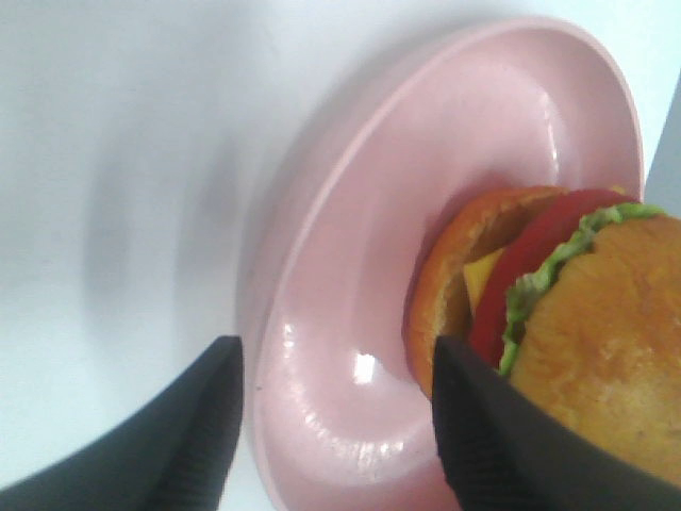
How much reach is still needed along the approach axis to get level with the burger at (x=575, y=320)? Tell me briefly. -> 35 millimeters from the fingertips.
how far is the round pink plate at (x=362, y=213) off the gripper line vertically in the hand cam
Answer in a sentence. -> It's 15 millimeters up.
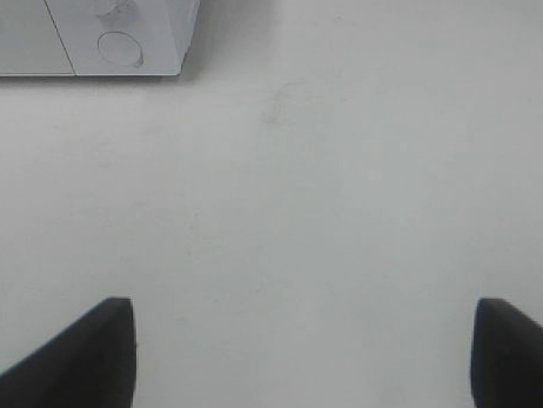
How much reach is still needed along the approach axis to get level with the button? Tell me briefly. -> 403 millimeters from the fingertips.
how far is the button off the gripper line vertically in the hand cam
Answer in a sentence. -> It's 4 millimeters up.
